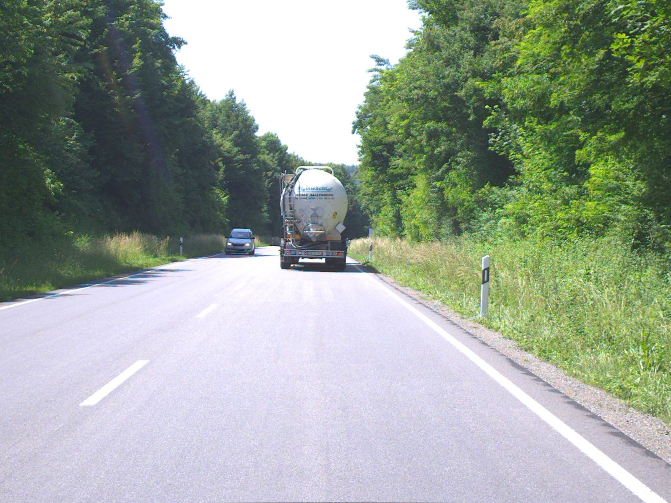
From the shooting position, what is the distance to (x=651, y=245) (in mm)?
31315

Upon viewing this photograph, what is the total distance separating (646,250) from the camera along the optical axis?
3176 centimetres

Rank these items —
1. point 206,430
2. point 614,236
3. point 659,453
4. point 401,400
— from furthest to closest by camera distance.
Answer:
point 614,236, point 401,400, point 206,430, point 659,453

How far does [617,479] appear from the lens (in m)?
8.72

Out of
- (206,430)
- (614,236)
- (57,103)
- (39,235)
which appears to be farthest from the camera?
(39,235)

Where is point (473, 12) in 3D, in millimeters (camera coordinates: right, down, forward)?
(5482, -9459, 57224)

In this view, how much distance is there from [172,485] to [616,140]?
25.6 meters

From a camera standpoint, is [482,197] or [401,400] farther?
[482,197]

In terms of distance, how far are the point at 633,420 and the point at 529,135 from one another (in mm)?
37532

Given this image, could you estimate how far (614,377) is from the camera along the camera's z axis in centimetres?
1437

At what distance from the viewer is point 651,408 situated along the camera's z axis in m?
12.5

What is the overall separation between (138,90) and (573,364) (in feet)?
205

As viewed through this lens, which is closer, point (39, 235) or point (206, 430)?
point (206, 430)

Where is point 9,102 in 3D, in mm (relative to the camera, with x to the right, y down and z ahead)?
(-11569, -5237, 50868)

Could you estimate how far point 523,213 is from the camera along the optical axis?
45038 mm

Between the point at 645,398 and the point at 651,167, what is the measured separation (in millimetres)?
16417

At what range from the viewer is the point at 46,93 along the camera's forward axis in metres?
49.8

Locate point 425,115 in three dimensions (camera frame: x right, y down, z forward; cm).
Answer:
(420, -628, 6700)

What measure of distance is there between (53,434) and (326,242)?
4234cm

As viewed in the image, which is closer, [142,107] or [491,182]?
[491,182]

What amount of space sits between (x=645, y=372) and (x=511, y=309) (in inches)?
442

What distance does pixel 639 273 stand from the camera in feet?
95.0

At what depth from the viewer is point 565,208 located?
37656 mm
